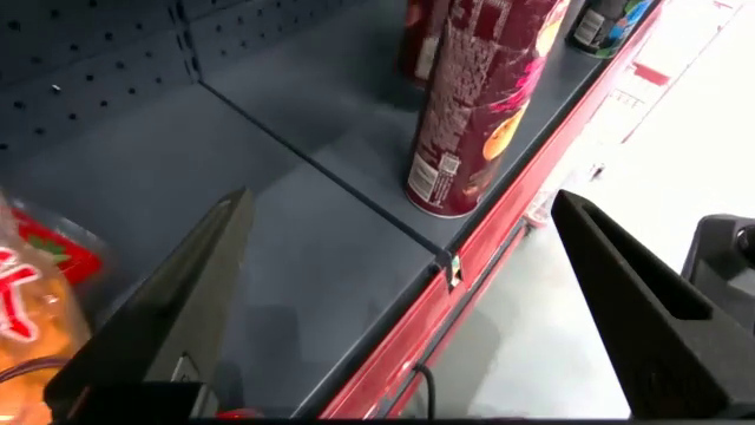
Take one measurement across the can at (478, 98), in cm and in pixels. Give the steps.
Physical size ~ 6.0 cm
Opposite edges: (432, 81), (522, 116)
Size in pixels = sqrt((522 - 432)**2 + (116 - 81)**2) = 97 px
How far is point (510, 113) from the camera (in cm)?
23.3
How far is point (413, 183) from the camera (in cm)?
30.2
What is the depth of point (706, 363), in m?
0.073
